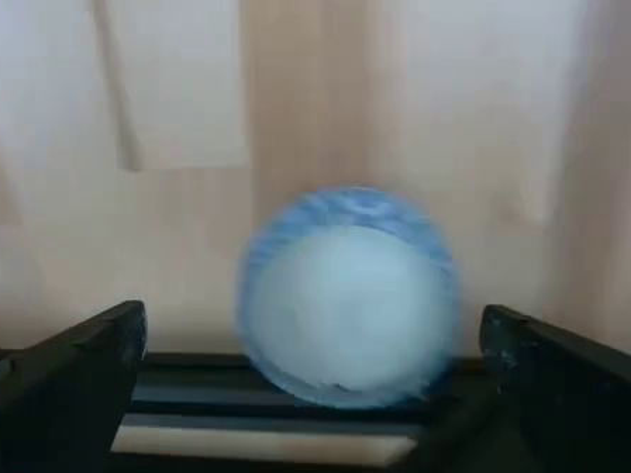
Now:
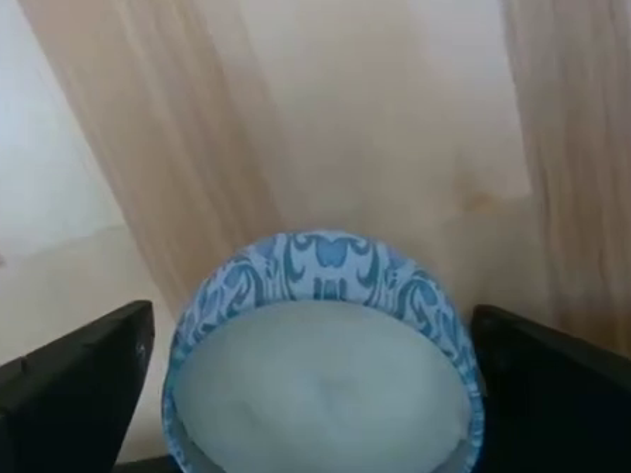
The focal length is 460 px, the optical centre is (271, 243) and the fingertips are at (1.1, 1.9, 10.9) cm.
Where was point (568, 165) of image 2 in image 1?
[575, 207]
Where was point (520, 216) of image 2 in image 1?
[534, 232]
